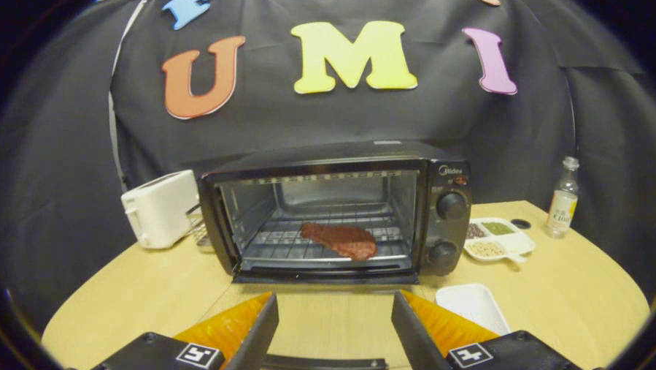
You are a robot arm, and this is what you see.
depth at the surface at x=157, y=278 - 329mm
depth at the toaster oven seen at x=335, y=212 - 487mm
depth at the surface at x=400, y=216 - 368mm
depth at the surface at x=314, y=54 - 598mm
